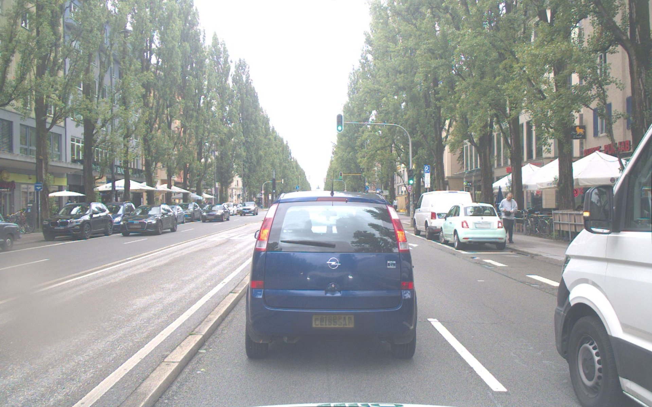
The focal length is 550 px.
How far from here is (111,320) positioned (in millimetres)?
6529

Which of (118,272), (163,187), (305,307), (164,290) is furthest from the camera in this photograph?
(163,187)

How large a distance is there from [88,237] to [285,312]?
23.1m

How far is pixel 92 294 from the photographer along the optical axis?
8416mm

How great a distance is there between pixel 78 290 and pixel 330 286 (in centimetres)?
593

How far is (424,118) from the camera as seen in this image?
4446 cm

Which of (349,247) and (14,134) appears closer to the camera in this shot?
(349,247)

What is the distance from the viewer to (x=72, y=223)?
80.8 feet

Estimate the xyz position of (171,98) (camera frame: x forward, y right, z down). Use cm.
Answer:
(6002, -1750, -1065)

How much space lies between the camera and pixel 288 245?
5416mm

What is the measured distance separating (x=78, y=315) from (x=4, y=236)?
1458 centimetres

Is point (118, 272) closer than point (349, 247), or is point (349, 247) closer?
point (349, 247)

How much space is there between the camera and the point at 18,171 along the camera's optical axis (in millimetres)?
39680

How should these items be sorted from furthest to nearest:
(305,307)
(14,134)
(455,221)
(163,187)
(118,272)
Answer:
(163,187) → (14,134) → (455,221) → (118,272) → (305,307)

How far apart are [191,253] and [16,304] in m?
7.37

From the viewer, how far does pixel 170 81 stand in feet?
176

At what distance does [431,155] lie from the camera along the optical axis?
4551 cm

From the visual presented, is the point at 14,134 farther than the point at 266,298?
Yes

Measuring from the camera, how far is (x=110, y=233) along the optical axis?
92.0 ft

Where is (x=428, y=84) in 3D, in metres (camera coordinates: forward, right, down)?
(43.41, 7.69, -8.75)

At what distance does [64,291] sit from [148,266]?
3.22m

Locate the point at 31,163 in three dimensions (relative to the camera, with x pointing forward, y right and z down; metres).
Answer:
(38.43, -21.00, -2.43)

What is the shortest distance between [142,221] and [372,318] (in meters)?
24.6
